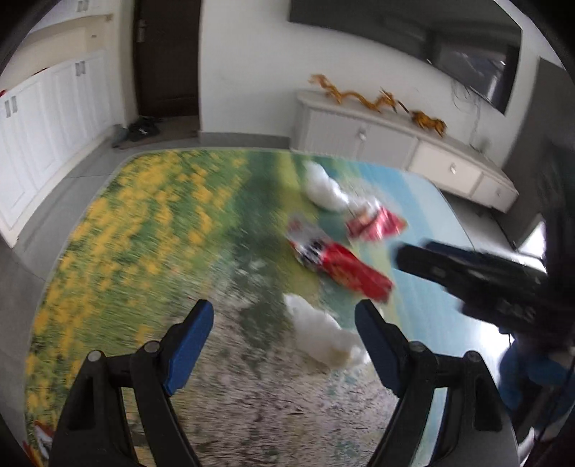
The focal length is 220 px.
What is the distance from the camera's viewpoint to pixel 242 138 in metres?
1.271

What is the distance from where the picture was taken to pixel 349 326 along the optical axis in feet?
0.548

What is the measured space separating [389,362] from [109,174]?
5.266 feet

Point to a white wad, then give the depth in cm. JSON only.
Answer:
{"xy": [320, 338], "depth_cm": 13.6}

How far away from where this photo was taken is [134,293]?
161mm

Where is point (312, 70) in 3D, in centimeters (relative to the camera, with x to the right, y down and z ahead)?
(14.9, -91.2, 90.6)

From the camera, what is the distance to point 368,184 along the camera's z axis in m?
0.307

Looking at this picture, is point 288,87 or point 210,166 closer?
point 210,166

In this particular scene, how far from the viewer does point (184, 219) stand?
22.4 centimetres

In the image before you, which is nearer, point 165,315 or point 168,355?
point 168,355

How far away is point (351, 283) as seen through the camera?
0.583 feet

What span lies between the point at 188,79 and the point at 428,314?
211.5cm

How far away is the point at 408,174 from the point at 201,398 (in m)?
0.443

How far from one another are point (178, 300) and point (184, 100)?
204.7 centimetres

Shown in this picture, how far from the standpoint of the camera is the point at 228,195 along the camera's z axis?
0.834ft

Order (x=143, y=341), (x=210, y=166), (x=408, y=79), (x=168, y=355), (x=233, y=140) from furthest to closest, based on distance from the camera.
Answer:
(x=233, y=140) → (x=408, y=79) → (x=210, y=166) → (x=143, y=341) → (x=168, y=355)

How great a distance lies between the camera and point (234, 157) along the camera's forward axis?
31.6 centimetres

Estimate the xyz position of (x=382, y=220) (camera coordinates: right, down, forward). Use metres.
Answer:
(0.102, -0.023, 0.214)
